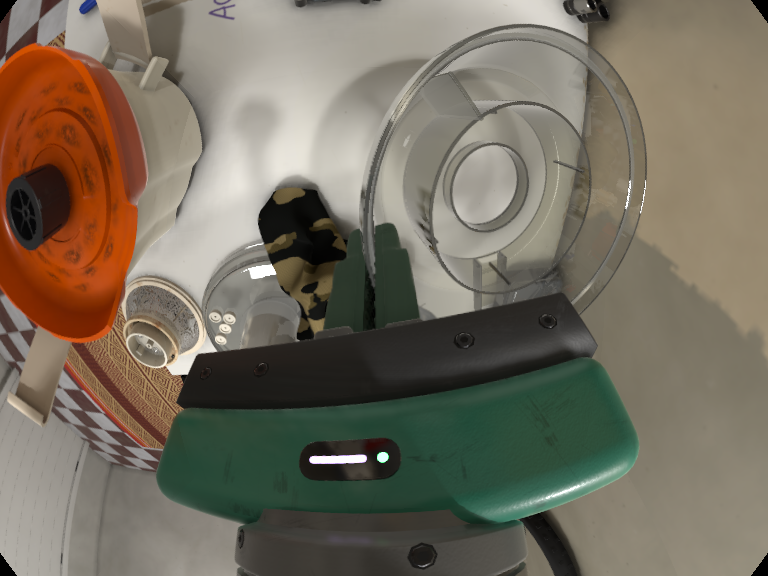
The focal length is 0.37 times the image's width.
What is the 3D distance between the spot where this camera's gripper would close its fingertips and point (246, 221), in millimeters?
167

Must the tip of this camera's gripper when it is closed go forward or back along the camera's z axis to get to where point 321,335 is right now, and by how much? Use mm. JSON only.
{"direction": "back", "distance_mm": 67}

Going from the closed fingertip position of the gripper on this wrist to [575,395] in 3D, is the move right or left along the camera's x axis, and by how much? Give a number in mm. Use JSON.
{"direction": "right", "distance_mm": 40}

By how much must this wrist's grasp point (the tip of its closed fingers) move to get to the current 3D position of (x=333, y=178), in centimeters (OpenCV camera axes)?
(-4.2, -7.7, 9.4)

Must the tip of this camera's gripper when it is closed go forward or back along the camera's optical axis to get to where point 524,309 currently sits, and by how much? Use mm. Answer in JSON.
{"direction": "back", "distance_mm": 89}

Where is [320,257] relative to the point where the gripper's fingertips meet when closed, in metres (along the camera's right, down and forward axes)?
(-0.052, -0.002, 0.096)

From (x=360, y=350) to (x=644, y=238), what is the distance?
1.085 feet

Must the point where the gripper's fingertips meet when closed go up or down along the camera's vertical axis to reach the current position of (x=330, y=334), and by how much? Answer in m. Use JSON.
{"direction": "down", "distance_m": 0.039}

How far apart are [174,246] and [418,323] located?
0.959 feet

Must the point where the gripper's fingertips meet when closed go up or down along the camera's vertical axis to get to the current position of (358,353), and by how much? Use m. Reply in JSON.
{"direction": "down", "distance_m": 0.040}

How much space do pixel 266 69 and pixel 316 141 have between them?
3.28 inches

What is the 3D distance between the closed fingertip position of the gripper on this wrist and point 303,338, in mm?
167

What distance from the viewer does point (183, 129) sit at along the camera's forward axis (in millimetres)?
150

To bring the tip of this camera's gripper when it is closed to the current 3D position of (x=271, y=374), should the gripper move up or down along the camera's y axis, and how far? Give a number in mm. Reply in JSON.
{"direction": "down", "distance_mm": 46}

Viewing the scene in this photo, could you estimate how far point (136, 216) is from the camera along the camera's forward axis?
0.369 ft

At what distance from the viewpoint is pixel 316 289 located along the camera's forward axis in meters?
0.228

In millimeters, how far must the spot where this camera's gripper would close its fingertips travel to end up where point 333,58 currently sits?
177

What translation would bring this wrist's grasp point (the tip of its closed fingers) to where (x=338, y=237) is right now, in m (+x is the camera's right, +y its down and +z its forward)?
(-0.038, -0.022, 0.104)

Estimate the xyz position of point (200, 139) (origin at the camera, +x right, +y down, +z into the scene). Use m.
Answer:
(-0.155, -0.125, 0.179)

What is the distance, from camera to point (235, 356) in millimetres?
71
